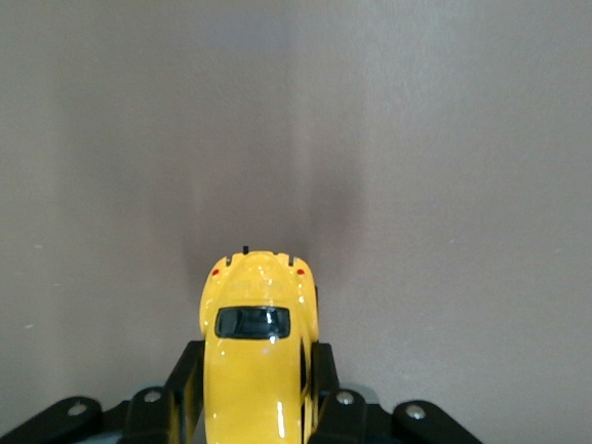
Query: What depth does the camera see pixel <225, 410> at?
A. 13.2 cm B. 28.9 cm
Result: A.
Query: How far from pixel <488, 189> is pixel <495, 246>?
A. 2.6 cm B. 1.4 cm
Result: A.
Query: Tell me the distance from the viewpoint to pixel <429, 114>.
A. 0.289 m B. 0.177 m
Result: B.
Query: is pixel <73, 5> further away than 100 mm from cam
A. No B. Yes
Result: B.
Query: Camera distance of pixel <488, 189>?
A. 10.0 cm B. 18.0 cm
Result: B.
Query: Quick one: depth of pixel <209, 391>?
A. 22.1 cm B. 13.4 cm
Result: B.
